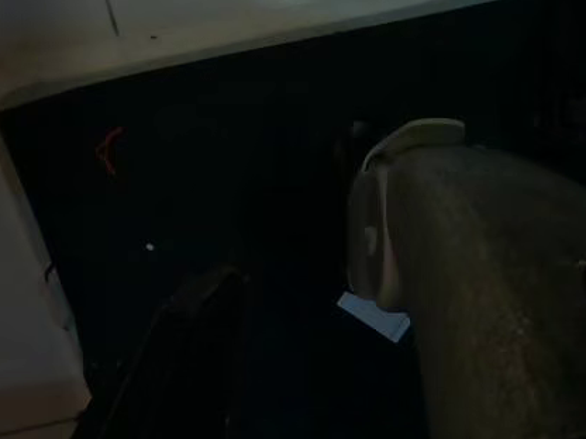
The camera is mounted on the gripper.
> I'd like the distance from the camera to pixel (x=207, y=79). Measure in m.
0.508
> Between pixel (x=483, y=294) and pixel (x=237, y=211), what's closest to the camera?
pixel (x=483, y=294)
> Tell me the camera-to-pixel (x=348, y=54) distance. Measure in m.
0.514
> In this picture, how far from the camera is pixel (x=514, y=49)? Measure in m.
0.535
